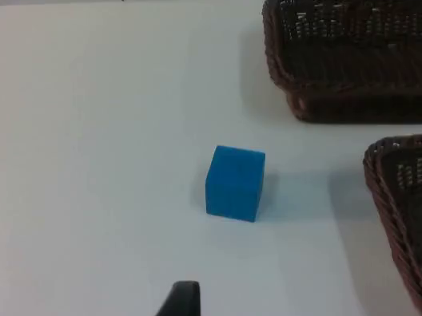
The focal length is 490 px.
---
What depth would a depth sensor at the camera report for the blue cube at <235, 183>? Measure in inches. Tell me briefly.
Its depth is about 17.6 inches.
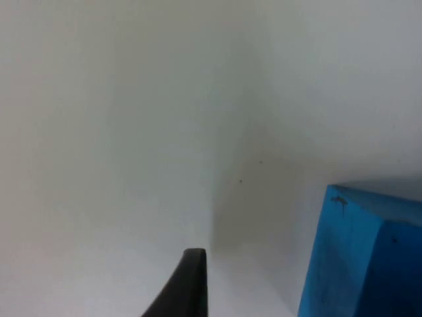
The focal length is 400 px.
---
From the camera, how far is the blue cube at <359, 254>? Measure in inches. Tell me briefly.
The depth is 3.8 inches.
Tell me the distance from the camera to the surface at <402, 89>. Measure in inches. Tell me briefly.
The depth is 5.2 inches.
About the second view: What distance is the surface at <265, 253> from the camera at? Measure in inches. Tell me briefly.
The surface at <265, 253> sits about 5.5 inches away.
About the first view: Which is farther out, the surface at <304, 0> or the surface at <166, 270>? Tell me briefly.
It would be the surface at <304, 0>.
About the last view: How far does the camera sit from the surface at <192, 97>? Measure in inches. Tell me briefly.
It's 5.3 inches away.
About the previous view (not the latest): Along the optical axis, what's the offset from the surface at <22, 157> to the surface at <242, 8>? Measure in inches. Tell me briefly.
Something like 7.8 inches.
